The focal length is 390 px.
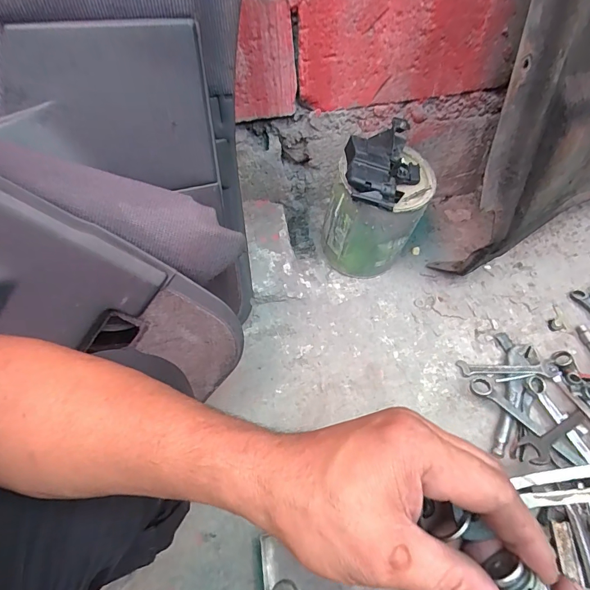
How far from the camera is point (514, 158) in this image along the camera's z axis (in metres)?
0.598

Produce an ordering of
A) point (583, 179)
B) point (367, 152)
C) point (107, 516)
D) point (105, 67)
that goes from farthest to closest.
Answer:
point (583, 179) → point (367, 152) → point (105, 67) → point (107, 516)

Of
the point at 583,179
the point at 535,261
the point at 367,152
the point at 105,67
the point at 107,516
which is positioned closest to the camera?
the point at 107,516

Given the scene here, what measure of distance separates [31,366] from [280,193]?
0.663 m

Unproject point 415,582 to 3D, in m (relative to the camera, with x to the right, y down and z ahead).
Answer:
(0.050, 0.120, 0.163)

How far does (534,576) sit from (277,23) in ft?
2.360

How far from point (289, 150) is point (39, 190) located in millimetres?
481

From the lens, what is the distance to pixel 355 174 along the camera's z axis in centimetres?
60.6

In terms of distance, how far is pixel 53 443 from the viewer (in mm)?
230

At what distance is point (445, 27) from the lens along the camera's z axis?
26.47 inches

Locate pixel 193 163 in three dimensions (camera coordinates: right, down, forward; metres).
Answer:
(-0.133, -0.172, 0.513)

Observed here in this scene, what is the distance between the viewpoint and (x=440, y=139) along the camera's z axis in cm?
81.6

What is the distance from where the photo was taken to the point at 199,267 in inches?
19.70

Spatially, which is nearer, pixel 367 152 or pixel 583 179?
pixel 367 152

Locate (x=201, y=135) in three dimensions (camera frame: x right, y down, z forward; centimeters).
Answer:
(-11.8, -20.0, 49.2)

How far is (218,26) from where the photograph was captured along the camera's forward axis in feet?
1.654

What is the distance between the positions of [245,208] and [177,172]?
0.997ft

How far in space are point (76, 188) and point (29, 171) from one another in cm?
4.8

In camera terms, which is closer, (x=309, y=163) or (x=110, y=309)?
(x=110, y=309)

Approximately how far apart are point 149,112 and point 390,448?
0.471 m

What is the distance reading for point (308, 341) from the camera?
2.363ft

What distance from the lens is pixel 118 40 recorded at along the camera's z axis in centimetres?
42.8

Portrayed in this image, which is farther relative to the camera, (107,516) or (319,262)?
(319,262)
